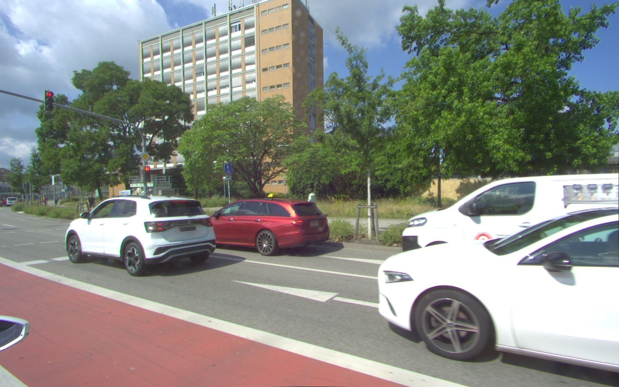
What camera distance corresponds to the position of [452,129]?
12.0 meters

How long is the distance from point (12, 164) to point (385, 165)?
5011cm

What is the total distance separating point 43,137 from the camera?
46169 mm

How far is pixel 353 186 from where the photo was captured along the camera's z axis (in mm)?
27593

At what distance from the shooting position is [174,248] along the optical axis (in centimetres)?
632

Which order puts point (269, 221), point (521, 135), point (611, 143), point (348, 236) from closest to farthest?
point (269, 221), point (348, 236), point (611, 143), point (521, 135)

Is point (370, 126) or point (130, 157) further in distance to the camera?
point (130, 157)

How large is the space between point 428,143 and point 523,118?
14.9 feet

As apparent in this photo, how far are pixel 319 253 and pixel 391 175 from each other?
69.5ft

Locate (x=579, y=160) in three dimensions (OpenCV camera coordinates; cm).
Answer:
(1216, -169, 1427)

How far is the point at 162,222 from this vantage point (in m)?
6.17

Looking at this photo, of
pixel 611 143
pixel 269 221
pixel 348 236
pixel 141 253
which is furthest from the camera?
pixel 611 143

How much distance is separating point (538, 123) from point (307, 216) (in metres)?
12.6

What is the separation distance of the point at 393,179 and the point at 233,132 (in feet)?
48.6

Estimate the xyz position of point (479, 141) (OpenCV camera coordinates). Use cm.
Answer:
(722, -236, 1344)

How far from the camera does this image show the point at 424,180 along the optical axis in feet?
89.6

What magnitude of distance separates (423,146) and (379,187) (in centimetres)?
1377

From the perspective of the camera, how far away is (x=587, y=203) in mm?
4875

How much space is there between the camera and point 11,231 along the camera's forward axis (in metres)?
14.8

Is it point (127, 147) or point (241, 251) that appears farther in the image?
point (127, 147)

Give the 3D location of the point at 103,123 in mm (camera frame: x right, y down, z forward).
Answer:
(-31784, -11215, 48739)

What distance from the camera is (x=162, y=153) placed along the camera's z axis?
47.4m

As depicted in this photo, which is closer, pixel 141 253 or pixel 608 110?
pixel 141 253
